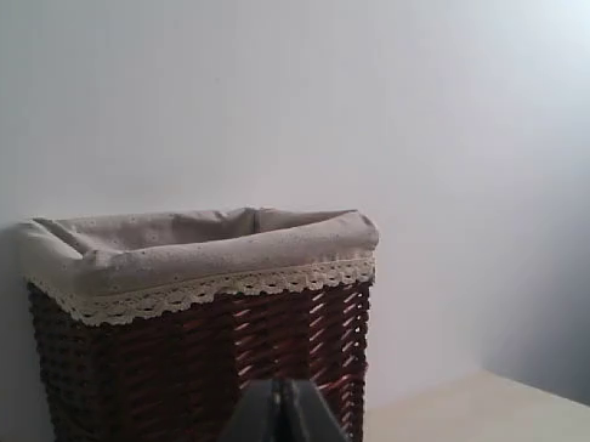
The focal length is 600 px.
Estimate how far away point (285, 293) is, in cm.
55.0
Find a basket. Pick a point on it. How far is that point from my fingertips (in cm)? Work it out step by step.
Where the fingertips would meet: pixel (286, 423), depth ≈ 12.0 cm
Basket: pixel (149, 361), depth ≈ 48.9 cm
Forward = object depth − fingertip depth = 48.9 − 12.0 = 36.9 cm
Right of the fingertips ≈ -10.6 cm
Down from the fingertips ≈ 4.7 cm
Straight-line distance = √(forward² + right² + down²) = √(36.9² + (-10.6)² + 4.7²) = 38.7 cm
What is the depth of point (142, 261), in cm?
46.5
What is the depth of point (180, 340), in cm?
49.8
